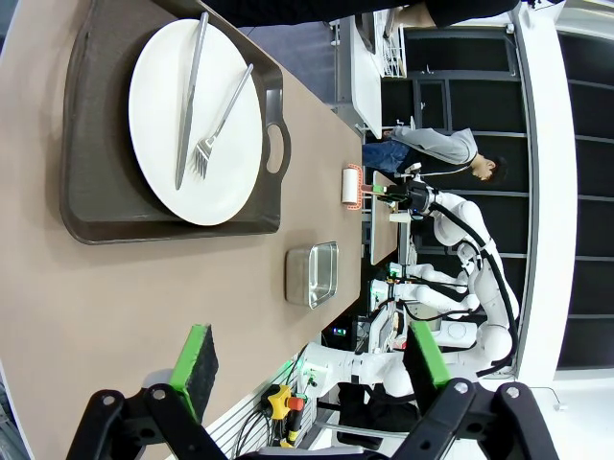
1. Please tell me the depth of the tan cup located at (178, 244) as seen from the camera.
Not in the image.
2. Less than 70 cm between the lens and the white plate located at (154, 105)? (Y/N)
Y.
3. Depth estimate for pixel (27, 188), please.
About 21.3 cm.
4. What's the length of the vector from pixel (108, 57) to pixel (257, 375)?
About 52.6 cm.
